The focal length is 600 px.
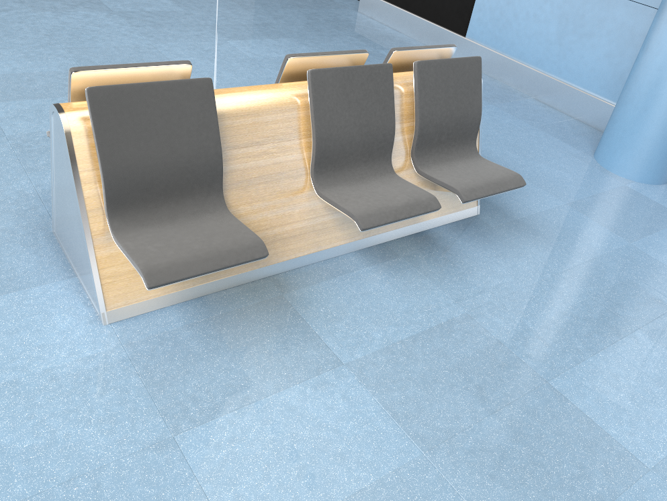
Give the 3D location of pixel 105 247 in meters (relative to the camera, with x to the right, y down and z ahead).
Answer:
(-0.90, -0.01, 2.36)

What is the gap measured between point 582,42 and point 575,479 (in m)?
4.24

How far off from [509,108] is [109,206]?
13.3 feet

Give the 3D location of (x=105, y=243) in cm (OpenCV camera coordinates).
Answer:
(-90, -3, 236)

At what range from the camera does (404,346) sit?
8.52 ft

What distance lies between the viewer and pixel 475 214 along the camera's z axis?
3.64 metres

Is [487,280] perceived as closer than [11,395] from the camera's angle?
No

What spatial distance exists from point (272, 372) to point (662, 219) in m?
3.03

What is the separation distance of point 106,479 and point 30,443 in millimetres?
294

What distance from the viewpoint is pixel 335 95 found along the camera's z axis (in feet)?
9.06

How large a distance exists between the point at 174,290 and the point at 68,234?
0.53 meters

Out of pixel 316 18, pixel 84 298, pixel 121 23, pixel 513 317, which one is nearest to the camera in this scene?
pixel 84 298

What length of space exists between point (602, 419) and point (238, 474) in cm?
148

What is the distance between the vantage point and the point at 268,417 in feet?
7.15

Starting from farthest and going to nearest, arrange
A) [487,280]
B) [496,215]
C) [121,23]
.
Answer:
1. [121,23]
2. [496,215]
3. [487,280]

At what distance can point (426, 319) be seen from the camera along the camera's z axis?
2768 mm

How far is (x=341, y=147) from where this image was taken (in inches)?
112

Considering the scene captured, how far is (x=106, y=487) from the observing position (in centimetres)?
187

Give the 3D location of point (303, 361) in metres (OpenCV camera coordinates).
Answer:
(-0.12, 0.45, 2.44)

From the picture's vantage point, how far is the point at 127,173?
228 centimetres

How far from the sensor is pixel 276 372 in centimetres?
236

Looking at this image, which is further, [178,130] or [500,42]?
[500,42]

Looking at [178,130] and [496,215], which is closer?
[178,130]
